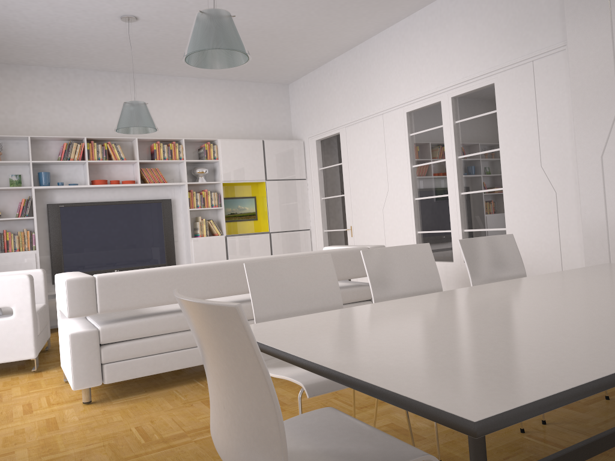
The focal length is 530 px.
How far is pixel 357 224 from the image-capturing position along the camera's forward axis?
7607mm

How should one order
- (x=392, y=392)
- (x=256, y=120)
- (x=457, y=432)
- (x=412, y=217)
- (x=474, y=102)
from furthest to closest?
(x=256, y=120)
(x=412, y=217)
(x=474, y=102)
(x=457, y=432)
(x=392, y=392)

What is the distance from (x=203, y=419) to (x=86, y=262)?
15.9ft

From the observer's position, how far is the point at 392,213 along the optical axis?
6.92m

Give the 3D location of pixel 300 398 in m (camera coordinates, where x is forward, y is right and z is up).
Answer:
(2.04, -0.03, -0.68)

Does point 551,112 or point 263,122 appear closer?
point 551,112

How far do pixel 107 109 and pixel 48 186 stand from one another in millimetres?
1458

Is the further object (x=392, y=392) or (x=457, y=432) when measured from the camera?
(x=457, y=432)

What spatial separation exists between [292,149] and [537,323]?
7.24 metres

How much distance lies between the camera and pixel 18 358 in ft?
14.6

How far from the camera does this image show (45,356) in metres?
5.17

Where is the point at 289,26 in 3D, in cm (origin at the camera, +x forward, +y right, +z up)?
(645, -21, 234)

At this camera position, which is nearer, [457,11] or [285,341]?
[285,341]

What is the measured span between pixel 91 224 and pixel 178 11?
3187 millimetres

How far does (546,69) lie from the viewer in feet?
16.0

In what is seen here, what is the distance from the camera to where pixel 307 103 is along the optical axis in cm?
863

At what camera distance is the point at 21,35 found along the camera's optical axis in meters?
6.11

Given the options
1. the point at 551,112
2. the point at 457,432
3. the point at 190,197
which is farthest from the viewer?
the point at 190,197

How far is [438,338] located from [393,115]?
553 centimetres

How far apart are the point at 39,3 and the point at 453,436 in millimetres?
5441

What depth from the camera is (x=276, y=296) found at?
8.16 feet

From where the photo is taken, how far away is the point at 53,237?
7057 mm

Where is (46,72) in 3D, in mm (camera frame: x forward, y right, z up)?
(7267, -3561, 1999)
